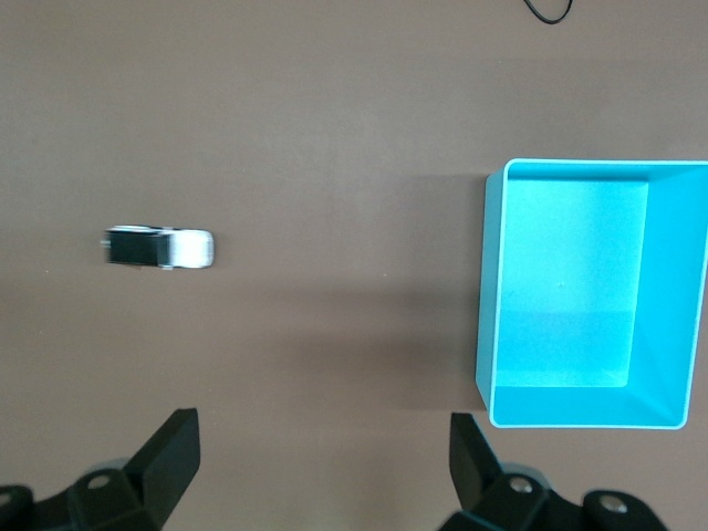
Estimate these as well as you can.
(1) Give the depth of the point at (607,488) relative to the camera. (in meters) Tell me briefly.
Solution: 0.638 meters, roughly.
(2) What is the distance between the camera and the white jeep toy @ (158,249) (meters)? Answer in a sentence.
Solution: Its depth is about 0.517 meters.
(3) what depth is the point at (250,87) at
(in meters) Tell me briefly.
Solution: Roughly 0.568 meters from the viewpoint.
